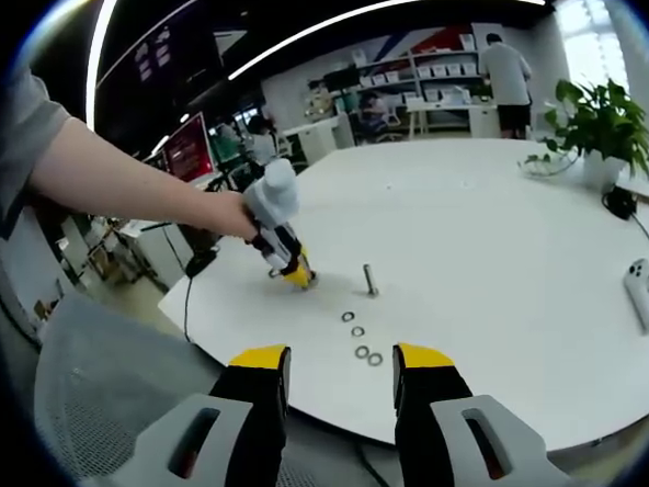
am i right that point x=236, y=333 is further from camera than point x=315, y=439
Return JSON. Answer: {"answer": true}
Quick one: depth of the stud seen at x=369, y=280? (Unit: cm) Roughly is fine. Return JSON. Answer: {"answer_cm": 32}
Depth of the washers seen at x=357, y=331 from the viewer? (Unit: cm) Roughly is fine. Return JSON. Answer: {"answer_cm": 30}
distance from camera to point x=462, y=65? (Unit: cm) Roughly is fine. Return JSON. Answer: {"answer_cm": 295}
